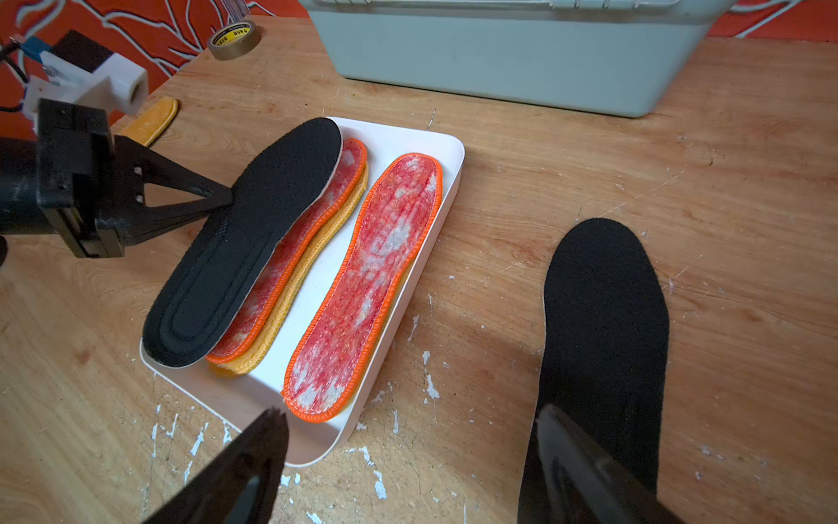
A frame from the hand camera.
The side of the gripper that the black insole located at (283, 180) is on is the left.
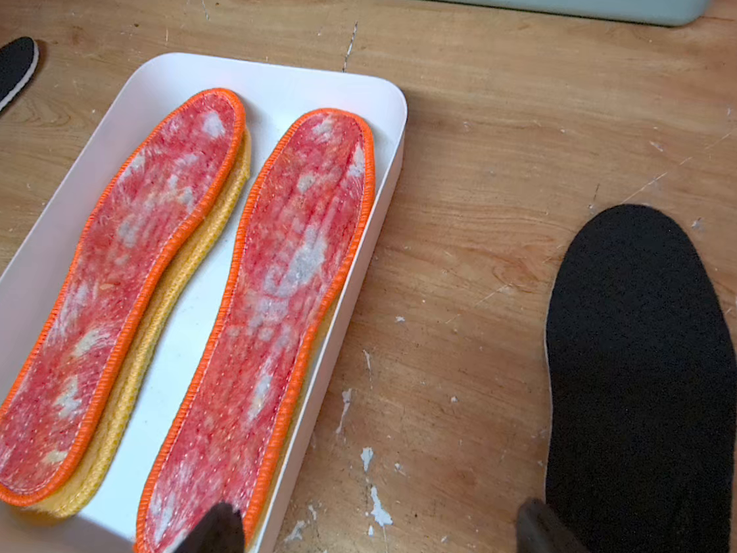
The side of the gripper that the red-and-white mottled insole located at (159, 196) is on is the left.
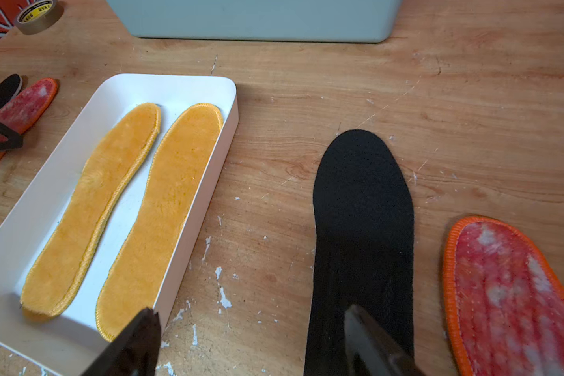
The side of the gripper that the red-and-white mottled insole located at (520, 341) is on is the right.
